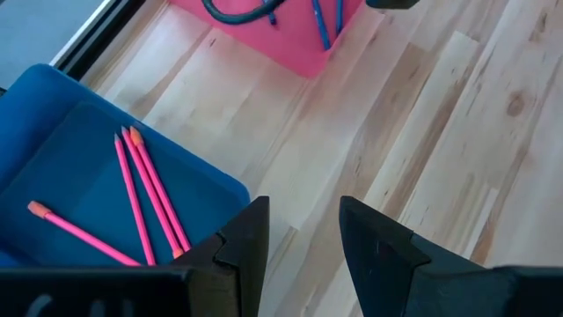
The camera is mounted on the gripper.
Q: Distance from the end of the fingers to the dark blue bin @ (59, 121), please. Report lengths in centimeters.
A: 35.3
